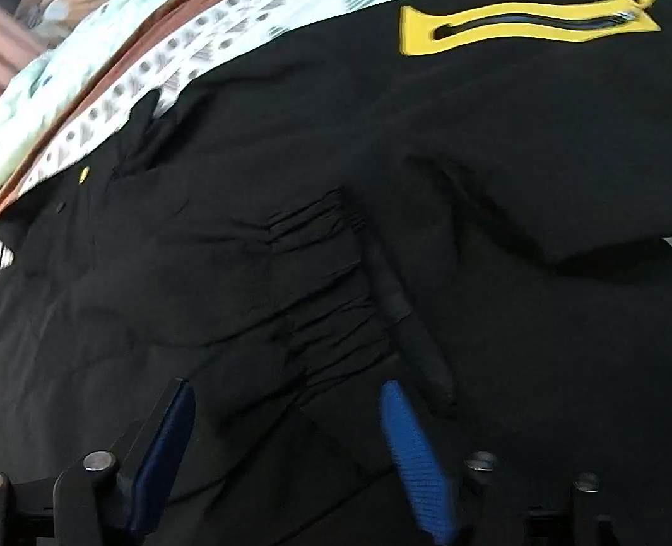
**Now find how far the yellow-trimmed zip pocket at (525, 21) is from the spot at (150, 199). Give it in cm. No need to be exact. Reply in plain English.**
Best guess: 25 cm.

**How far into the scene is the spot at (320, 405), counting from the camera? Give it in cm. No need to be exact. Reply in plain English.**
It's about 12 cm away.

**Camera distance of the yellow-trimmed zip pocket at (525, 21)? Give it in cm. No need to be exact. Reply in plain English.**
It's roughly 16 cm from the lens.

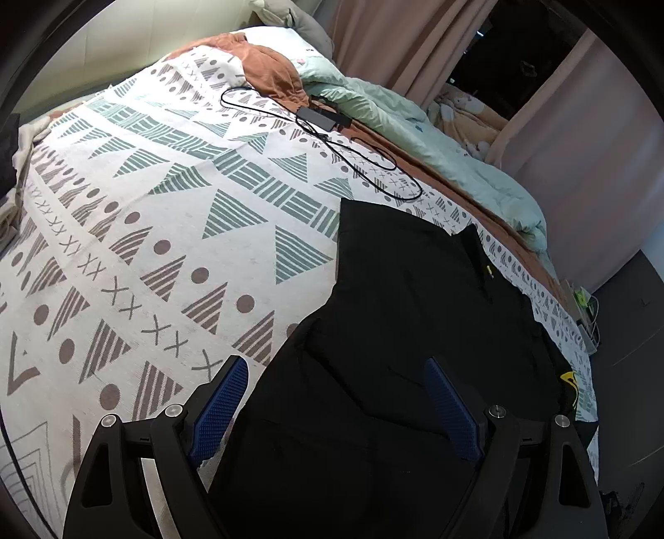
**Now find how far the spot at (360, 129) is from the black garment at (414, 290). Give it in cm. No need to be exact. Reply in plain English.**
Best guess: 55 cm.

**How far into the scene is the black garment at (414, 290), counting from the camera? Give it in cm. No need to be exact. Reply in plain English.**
It's about 25 cm away.

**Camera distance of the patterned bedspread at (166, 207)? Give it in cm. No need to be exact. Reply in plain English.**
It's roughly 20 cm from the lens.

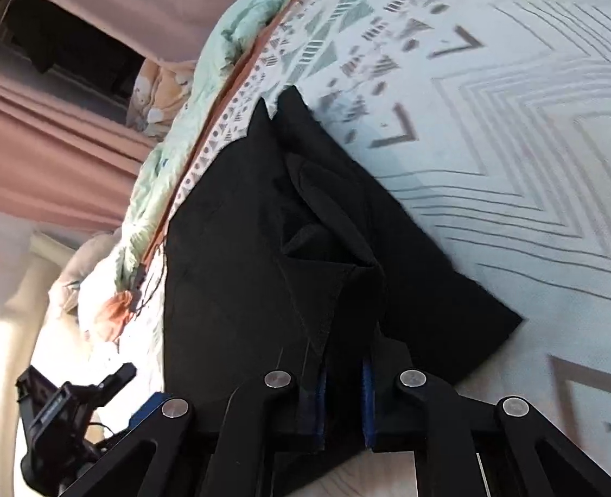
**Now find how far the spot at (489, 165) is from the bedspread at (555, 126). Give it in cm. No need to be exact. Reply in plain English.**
Best guess: 4 cm.

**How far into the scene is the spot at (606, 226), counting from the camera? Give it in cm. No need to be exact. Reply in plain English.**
It's about 9 cm away.

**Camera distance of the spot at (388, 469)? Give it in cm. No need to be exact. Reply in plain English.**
It's roughly 13 cm from the lens.

